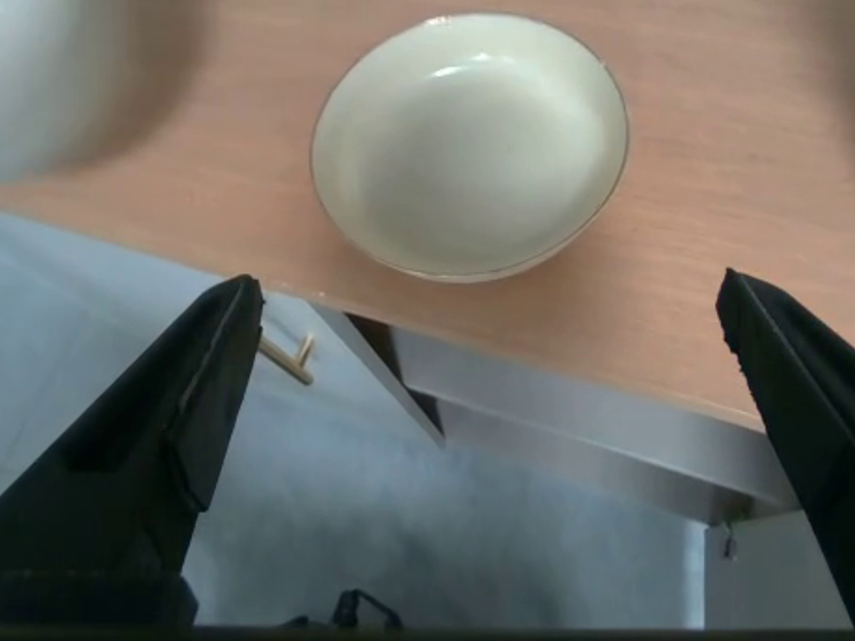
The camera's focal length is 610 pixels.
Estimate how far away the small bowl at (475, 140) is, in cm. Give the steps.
Actual size ≈ 14.7 cm
Endpoints: (365, 251), (576, 40)
Apparent size = √((576 - 365)² + (251 - 40)²) = 298 px
Depth = focal length × actual size / apparent size = 610 × 14.7 / 298 = 30.1 cm
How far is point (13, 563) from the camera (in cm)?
6.2
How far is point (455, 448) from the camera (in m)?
1.008
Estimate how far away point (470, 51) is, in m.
0.321
